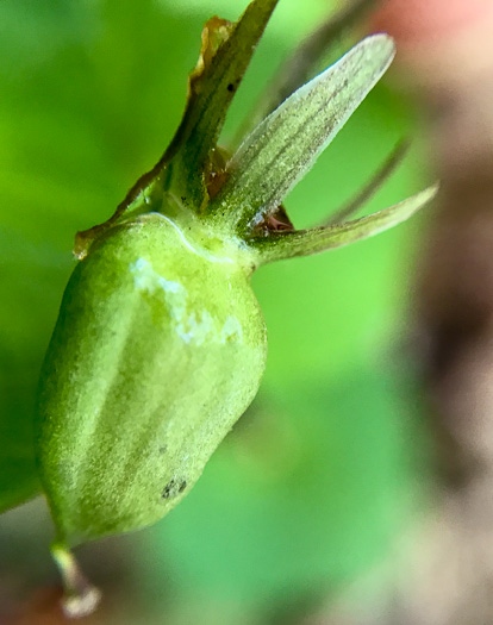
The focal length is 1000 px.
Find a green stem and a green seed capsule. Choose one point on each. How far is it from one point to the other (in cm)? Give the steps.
Green stem: pixel (74, 585), depth ≈ 3.7 cm
Green seed capsule: pixel (145, 375), depth ≈ 3.3 cm
Offset in the image plane ≈ 0.9 cm
Depth offset = 3.7 - 3.3 = 0.4 cm
Straight-line distance = √(offset in the image plane² + depth offset²) = √(0.9² + 0.4²) = 1.0 cm
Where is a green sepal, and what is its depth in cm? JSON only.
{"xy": [298, 135], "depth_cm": 3.4}
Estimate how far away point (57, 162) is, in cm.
4.6
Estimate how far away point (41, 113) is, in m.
0.045
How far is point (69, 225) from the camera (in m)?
0.044
